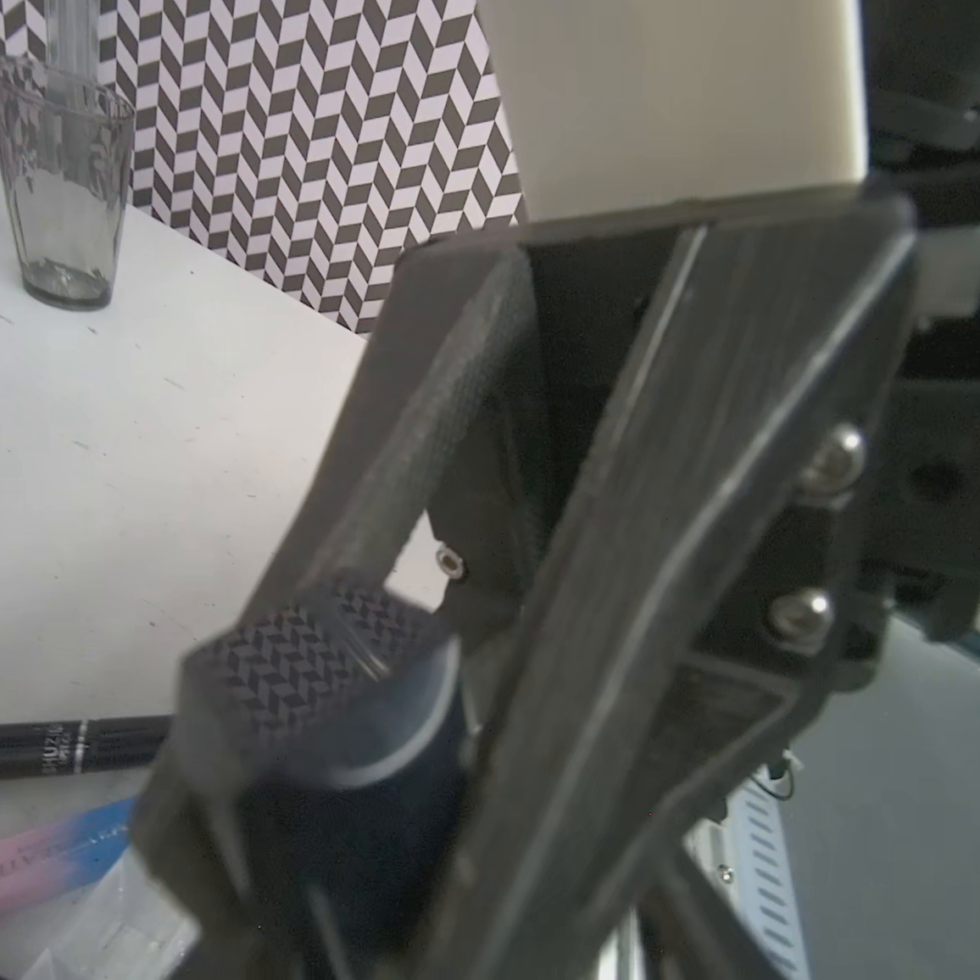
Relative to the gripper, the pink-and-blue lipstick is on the left.
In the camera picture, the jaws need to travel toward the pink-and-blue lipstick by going down.
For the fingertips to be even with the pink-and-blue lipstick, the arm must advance 7cm.
